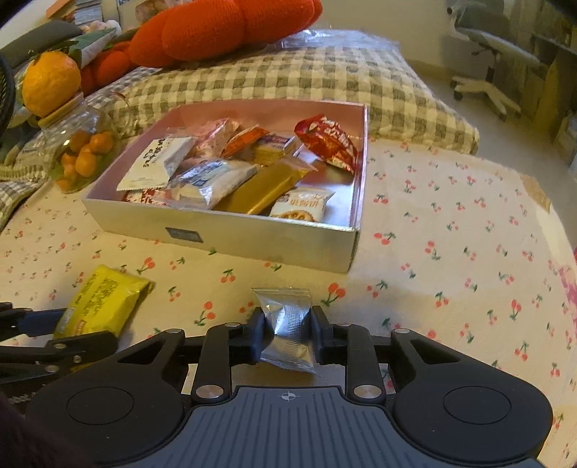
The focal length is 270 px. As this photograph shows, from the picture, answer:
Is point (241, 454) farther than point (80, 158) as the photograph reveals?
No

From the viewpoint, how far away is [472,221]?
207 mm

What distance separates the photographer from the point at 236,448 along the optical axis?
39mm

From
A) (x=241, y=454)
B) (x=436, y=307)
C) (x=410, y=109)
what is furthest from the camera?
(x=410, y=109)

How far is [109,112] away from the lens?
33.7 cm

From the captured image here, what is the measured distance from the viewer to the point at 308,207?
0.660 feet

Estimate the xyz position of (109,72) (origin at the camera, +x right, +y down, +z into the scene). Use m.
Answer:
(-0.471, -0.461, 0.468)

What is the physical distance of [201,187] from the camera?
18.6 cm

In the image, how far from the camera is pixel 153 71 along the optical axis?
19.54 inches

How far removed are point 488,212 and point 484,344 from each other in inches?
5.55

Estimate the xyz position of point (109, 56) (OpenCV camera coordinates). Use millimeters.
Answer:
(-483, -513, 453)

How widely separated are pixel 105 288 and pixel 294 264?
0.471 ft

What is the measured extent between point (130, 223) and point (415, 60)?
2.194 m

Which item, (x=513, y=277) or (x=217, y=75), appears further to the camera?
(x=217, y=75)

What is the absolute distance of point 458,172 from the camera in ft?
0.822

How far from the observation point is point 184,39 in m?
0.282

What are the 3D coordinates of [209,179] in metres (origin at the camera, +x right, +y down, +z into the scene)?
(-0.062, -0.053, 0.198)

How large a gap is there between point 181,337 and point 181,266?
123 millimetres

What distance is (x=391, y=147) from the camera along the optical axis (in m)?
0.282

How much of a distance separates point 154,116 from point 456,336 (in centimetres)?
45.5

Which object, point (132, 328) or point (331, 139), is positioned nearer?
point (132, 328)

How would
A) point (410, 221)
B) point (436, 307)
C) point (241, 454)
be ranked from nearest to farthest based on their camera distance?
point (241, 454) → point (436, 307) → point (410, 221)

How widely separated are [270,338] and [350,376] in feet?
0.186
